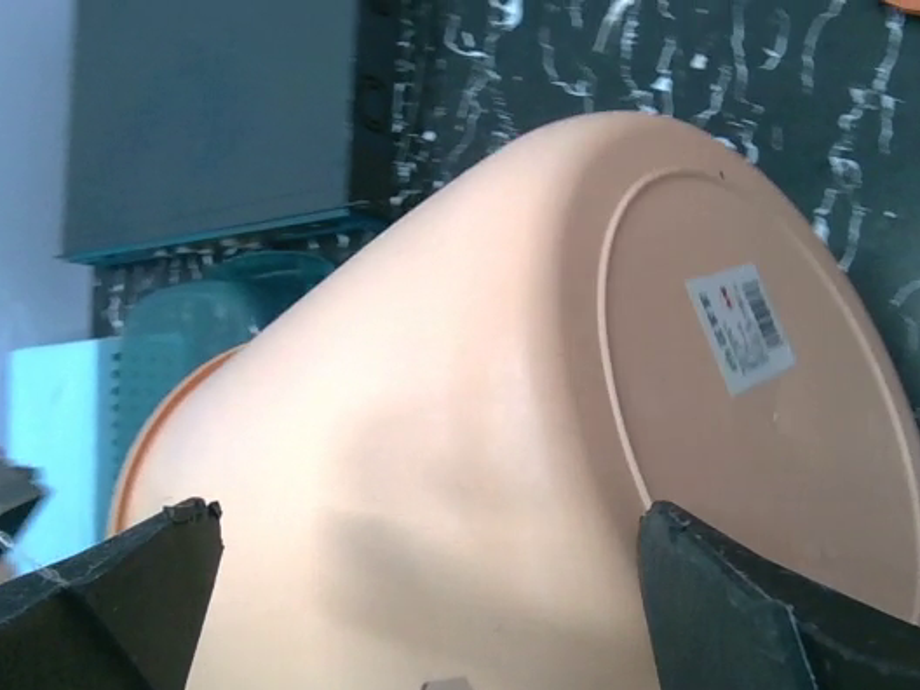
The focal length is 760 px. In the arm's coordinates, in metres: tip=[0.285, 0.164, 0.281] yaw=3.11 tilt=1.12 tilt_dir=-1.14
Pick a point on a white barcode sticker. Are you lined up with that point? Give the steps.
White barcode sticker: at (734, 312)
Where the gripper would land if it went straight down: (472, 512)
Gap right in the image ≈ 0.027 m
Gap up in the image ≈ 0.051 m
Image right, in the arm's axes = (cos(yaw), sin(yaw)) = (cos(3.11), sin(3.11)) = (-1.000, 0.032)
Image up, in the arm's axes = (-sin(yaw), cos(yaw)) = (-0.032, -1.000)
Move = gap right × image right + gap up × image up = 0.027 × (-1.000, 0.032) + 0.051 × (-0.032, -1.000) = (-0.029, -0.050) m
Goal = tip + move = (0.285, 0.164) + (-0.029, -0.050) = (0.256, 0.114) m
Distance to move = √((-0.029)² + (-0.050)²) = 0.058 m
Lined up (within 0.02 m)? 0.058 ≥ 0.02, so no
